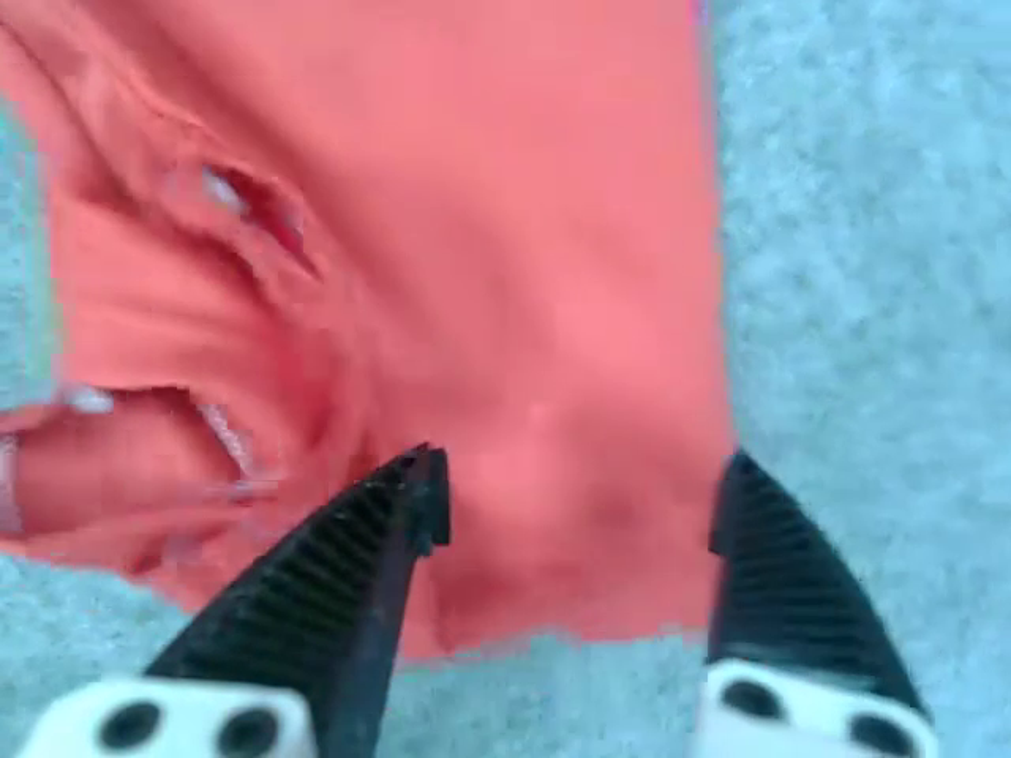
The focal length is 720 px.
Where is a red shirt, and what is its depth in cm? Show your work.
Pixel: (474, 239)
Endpoints: (67, 329), (719, 329)
Size in the image = 719 - 67 = 652 px
Physical size: about 15.5 cm
Distance = focal length * physical size / size in the image = 720 * 15.5 / 652 = 17.1 cm
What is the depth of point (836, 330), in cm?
18.9
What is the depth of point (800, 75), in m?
0.160
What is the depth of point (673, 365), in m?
0.180
